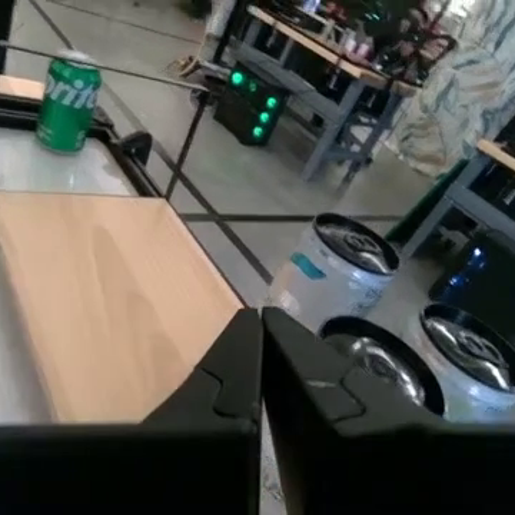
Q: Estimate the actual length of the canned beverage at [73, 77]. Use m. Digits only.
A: 0.129
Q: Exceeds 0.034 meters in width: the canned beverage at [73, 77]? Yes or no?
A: yes
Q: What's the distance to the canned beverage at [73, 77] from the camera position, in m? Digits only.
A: 0.568
